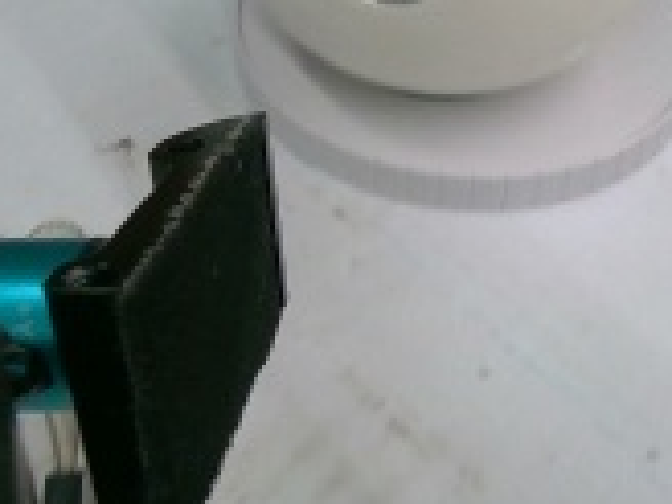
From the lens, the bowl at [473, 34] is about 23.5 cm away.
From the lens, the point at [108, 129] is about 30.3 cm away.
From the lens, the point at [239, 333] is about 10.3 cm away.
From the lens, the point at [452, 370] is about 23.9 cm away.
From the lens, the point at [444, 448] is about 22.5 cm away.
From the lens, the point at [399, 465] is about 22.4 cm away.
